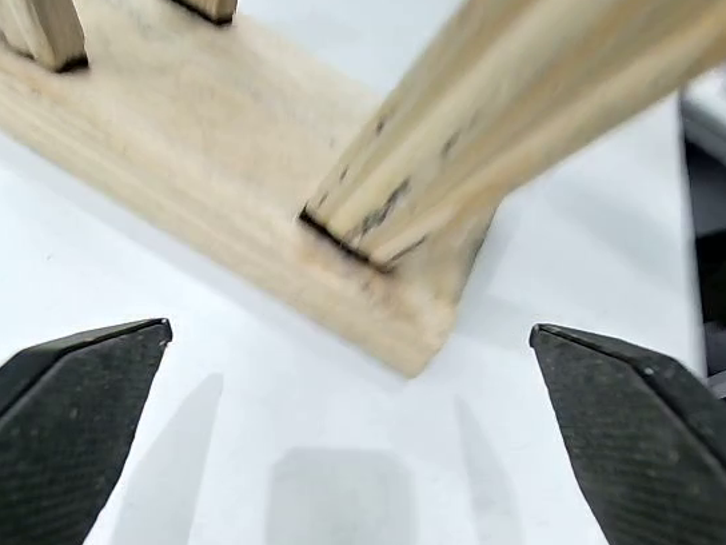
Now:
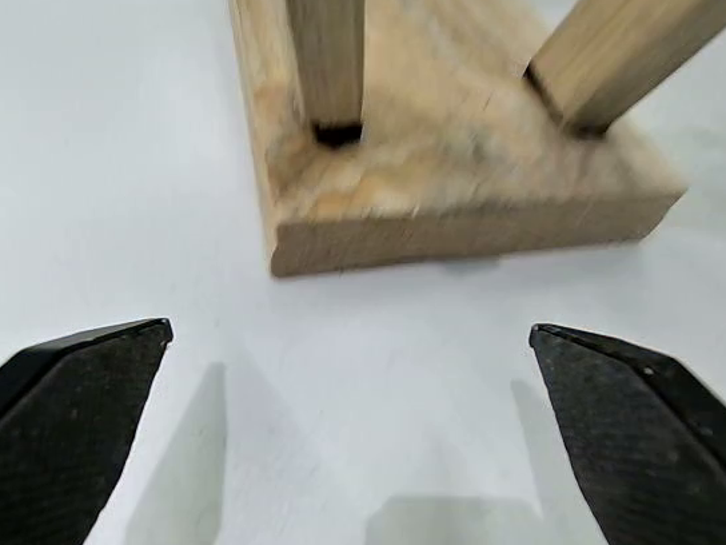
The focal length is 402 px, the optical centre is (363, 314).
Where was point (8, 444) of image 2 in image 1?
on the gripper
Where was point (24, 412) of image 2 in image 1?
on the gripper
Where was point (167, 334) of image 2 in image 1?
on the gripper
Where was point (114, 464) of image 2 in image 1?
on the gripper
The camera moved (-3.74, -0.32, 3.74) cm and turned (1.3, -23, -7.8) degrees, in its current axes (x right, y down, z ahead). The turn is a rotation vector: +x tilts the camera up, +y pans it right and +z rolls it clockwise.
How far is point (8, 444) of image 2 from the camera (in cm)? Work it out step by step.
Match in image 1: it moves with the camera, so can't triangulate
Depth ≈ 5.6 cm
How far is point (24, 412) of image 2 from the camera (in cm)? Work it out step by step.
Match in image 1: it moves with the camera, so can't triangulate
Depth ≈ 5.8 cm
